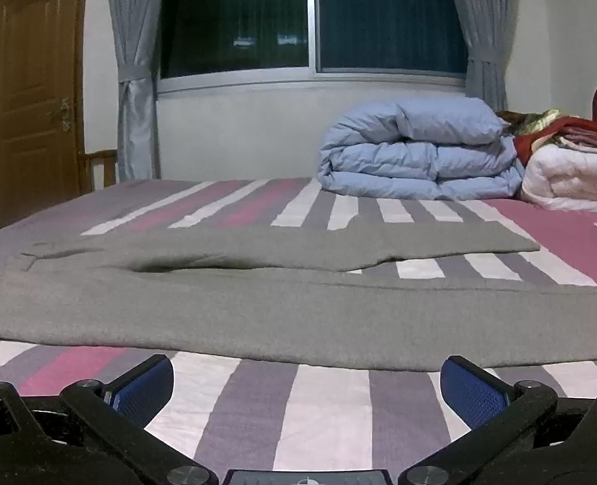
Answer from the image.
depth separation point 586,143 to point 168,27	103.5 centimeters
point 15,320 behind point 569,340 (depth)	5.8 centimeters
point 250,90 distance to camera	189.8 centimeters
point 234,267 vs point 453,352 nearer	point 453,352
estimated 3D distance, point 453,352 to point 168,27	218.6 centimeters
est. distance point 15,320 to point 586,143	124.3 centimeters
